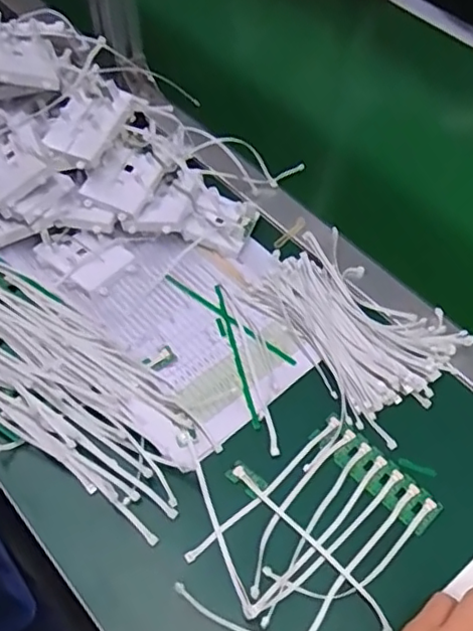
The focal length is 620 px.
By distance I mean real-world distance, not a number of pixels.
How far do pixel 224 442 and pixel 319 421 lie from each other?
79mm

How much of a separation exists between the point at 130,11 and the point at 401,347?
445 mm

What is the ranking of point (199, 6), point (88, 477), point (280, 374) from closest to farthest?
1. point (88, 477)
2. point (280, 374)
3. point (199, 6)

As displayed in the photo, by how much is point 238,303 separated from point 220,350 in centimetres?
5.5

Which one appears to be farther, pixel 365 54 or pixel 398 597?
pixel 365 54

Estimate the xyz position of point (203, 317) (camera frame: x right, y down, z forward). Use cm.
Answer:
(-2.9, 0.2, 56.6)

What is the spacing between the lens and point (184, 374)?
0.529 metres

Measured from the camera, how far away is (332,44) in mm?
978

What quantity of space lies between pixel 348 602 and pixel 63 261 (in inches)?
14.96

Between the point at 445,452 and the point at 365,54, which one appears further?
the point at 365,54

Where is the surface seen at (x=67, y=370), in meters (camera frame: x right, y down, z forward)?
(-0.138, 0.046, 0.512)

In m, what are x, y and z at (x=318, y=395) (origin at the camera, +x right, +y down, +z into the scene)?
(0.069, 0.067, 0.518)

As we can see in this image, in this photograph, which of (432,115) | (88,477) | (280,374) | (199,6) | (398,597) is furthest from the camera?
(432,115)

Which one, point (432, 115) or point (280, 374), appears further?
point (432, 115)

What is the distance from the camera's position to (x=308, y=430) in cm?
50.0

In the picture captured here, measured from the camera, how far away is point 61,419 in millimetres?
489

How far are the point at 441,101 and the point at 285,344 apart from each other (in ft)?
2.396

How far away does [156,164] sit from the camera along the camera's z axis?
60.2 cm

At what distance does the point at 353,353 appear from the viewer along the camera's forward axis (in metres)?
0.532

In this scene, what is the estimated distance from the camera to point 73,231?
60.1 centimetres

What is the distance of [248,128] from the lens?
3.317 ft

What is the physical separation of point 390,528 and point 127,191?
1.249 feet

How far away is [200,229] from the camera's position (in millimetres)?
600
